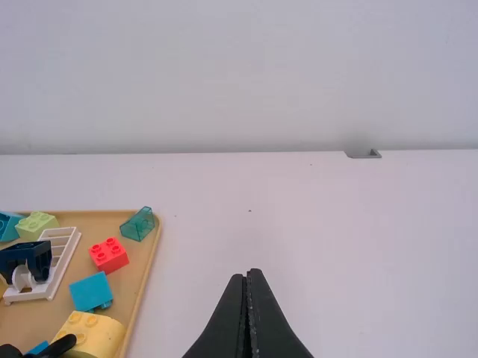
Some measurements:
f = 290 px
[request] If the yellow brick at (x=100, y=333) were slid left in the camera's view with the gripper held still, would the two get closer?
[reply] no
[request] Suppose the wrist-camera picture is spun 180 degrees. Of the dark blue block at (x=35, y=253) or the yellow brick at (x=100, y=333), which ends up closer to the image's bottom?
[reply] the dark blue block
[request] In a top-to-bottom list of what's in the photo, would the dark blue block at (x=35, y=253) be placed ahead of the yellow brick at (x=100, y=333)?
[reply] yes
